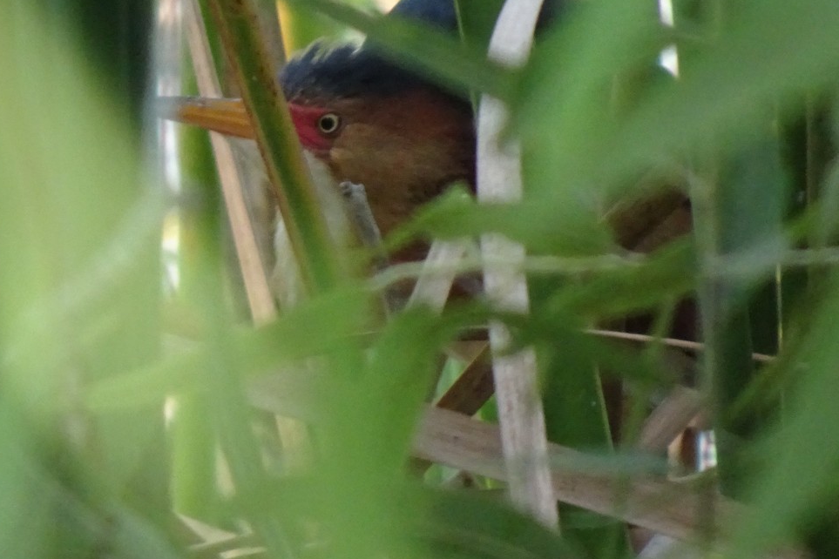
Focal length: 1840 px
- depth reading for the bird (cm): 61.1
